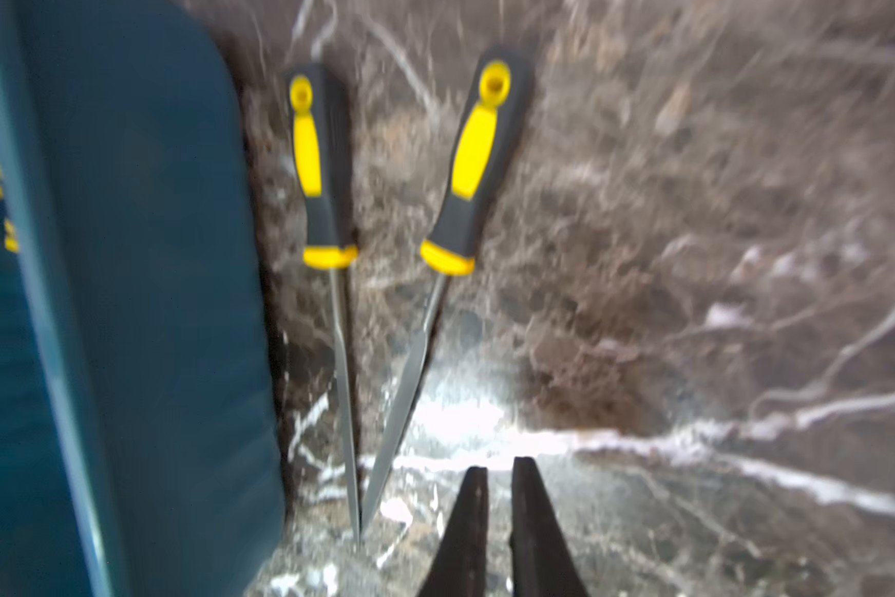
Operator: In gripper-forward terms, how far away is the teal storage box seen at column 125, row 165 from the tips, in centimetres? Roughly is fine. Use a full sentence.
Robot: The approach depth from the fingertips to the teal storage box seen at column 125, row 165 is about 3 centimetres.
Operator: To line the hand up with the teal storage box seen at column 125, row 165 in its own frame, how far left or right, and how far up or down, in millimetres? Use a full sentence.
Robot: To center the teal storage box seen at column 125, row 165 on the tool axis, the gripper moves 92 millimetres to the left and 75 millimetres up.
